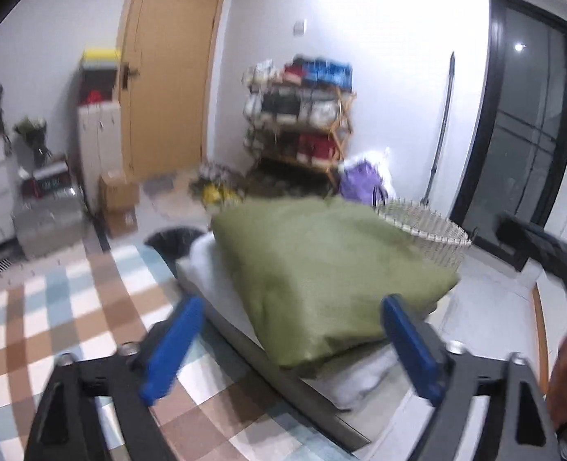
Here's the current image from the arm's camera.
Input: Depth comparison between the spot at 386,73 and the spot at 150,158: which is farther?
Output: spot at 150,158
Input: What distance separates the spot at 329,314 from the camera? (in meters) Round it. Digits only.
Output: 0.14
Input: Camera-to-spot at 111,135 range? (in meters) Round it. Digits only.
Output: 1.10
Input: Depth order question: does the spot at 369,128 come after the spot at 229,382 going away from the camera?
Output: Yes
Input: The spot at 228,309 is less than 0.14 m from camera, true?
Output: No
